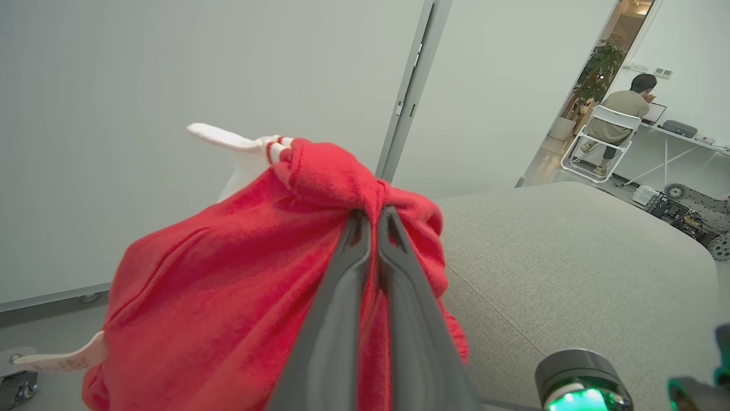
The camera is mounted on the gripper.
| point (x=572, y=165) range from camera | 357.1 centimeters. |
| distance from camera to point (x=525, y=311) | 38.1 centimeters. |
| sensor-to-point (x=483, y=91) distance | 87.2 centimeters. |
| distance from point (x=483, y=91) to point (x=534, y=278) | 64.8 centimeters. |
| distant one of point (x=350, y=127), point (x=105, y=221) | Point (x=350, y=127). |
